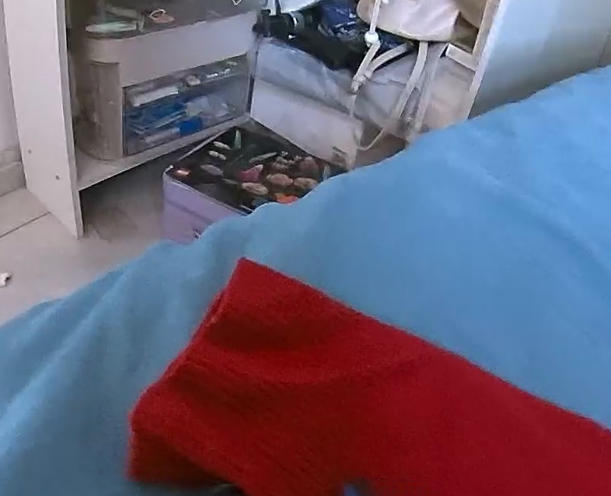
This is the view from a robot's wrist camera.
Can you tell if the ribbed cuff at (218, 397) is more than 75 mm away from the camera?
Yep.
How far is it from the ribbed cuff at (218, 397) over to the surface at (192, 87)?
Roughly 757 mm.
Estimate the camera's range to the surface at (236, 474).
The depth is 134 mm.
Can you tell how far the surface at (465, 293) is from the camera?
229 mm from the camera.
